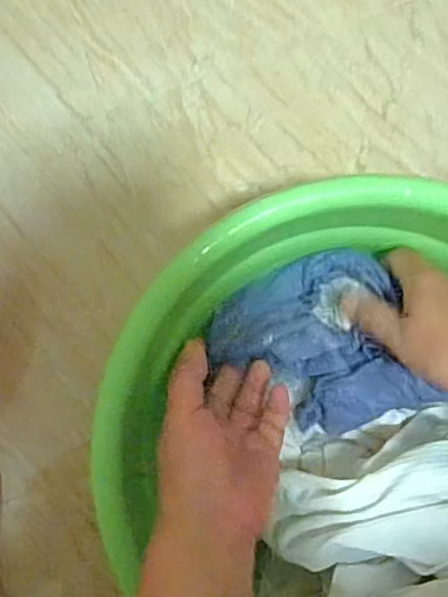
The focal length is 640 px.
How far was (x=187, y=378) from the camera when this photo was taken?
40.7cm

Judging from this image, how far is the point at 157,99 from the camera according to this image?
553 mm

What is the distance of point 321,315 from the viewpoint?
506 mm

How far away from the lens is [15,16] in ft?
1.813

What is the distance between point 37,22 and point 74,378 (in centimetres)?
31.6

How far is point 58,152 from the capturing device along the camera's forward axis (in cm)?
55.0

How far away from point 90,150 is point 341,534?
36.7 centimetres

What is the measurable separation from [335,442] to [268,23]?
1.177 feet

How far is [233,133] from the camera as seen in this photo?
554 mm

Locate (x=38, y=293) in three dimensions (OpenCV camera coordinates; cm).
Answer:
(-16.2, -0.4, 54.5)

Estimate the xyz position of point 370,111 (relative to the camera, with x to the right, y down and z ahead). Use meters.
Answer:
(0.125, -0.162, 0.555)

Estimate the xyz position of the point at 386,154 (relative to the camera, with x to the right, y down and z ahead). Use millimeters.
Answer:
(138, -124, 556)

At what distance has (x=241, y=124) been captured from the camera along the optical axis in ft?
1.819

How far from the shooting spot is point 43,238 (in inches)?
21.55

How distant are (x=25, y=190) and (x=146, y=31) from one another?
17.6 centimetres

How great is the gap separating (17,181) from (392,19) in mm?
355

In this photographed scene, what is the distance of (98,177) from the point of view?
550 mm

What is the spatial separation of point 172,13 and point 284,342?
306mm
